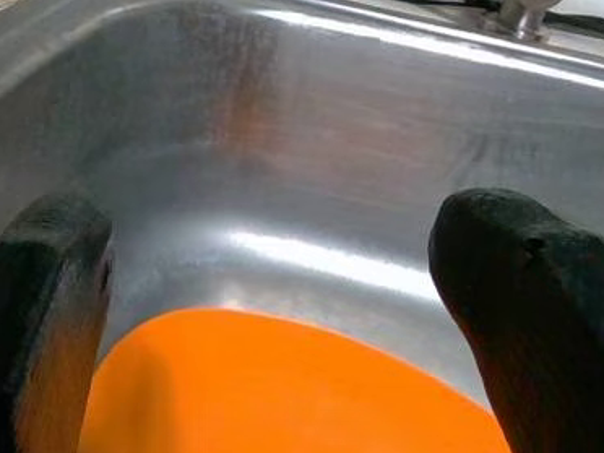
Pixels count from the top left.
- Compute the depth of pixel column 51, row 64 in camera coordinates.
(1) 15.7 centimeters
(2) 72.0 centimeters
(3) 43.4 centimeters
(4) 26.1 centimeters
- 4
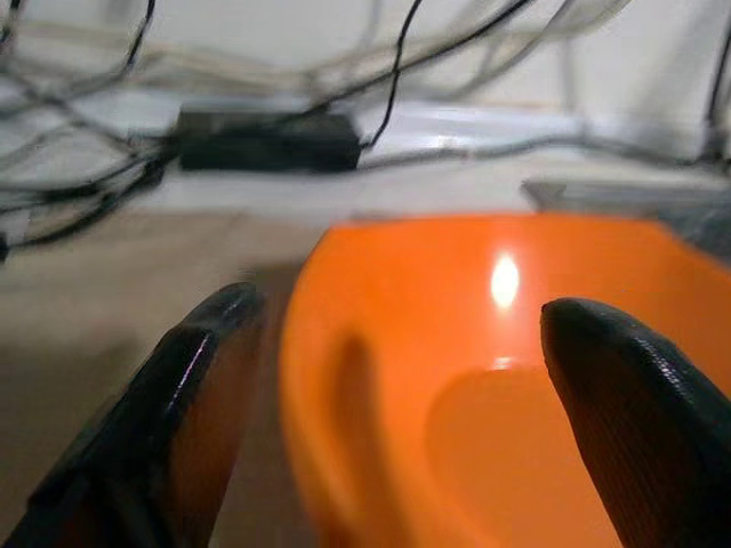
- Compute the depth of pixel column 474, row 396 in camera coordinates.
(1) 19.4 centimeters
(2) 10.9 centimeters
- 1
